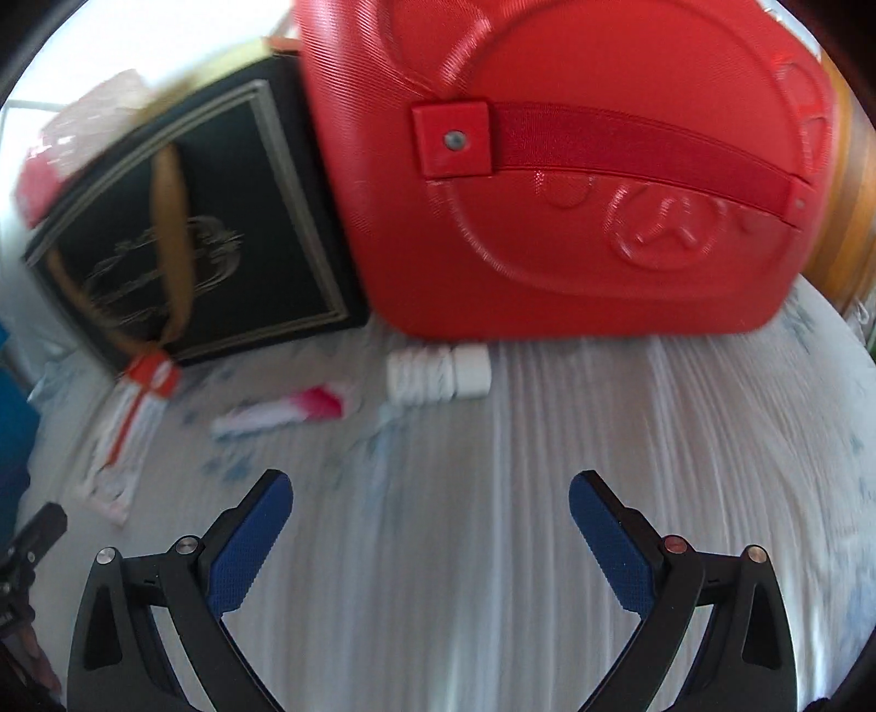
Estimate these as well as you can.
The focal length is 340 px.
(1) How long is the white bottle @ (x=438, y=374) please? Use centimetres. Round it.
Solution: around 5 centimetres
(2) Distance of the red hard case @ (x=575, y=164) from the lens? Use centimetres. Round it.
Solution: It's roughly 10 centimetres from the lens.
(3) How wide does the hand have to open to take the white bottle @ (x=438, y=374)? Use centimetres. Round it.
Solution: Maybe 3 centimetres.
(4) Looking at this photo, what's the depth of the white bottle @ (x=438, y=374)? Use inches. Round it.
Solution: I'd estimate 7 inches.
